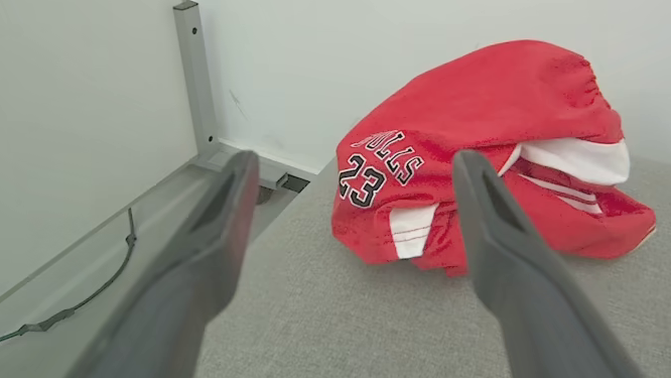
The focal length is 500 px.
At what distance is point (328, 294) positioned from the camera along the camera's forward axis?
0.36 m

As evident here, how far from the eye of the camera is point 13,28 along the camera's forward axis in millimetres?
578

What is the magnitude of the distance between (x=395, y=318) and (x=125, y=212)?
2.152 ft

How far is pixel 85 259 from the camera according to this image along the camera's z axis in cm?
82.1

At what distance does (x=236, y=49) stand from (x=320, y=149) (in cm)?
23.6

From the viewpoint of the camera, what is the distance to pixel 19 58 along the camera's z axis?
1.965 ft

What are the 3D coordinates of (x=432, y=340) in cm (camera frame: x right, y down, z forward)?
(6.0, 9.3, 32.1)

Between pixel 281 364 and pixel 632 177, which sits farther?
pixel 632 177

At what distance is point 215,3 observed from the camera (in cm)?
82.4

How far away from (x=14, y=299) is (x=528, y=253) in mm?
830

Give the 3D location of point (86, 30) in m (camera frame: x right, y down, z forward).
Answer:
(-0.348, -0.219, 0.664)

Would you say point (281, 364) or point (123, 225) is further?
point (123, 225)

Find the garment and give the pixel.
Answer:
(485, 143)

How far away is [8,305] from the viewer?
731 mm

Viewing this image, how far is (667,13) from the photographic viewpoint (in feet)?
1.73

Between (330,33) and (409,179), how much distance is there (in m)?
0.49

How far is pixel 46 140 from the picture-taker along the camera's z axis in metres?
0.68

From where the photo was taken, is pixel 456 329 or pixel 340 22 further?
pixel 340 22
